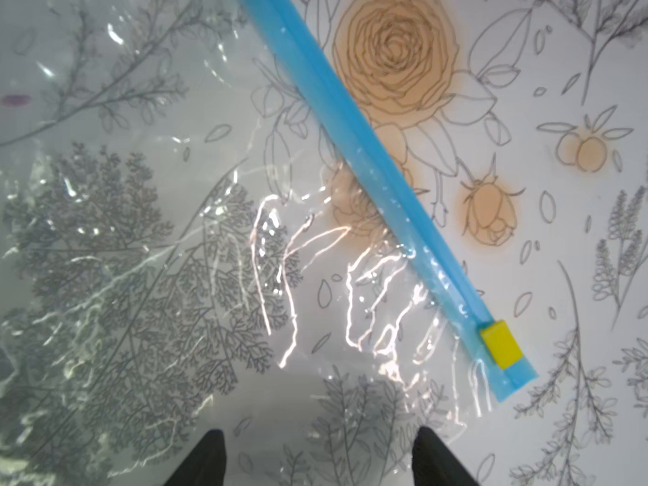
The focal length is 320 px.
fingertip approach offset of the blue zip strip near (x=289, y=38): 5.1 centimeters
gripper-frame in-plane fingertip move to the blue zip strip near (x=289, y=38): left by 0.8 centimeters, up by 10.2 centimeters
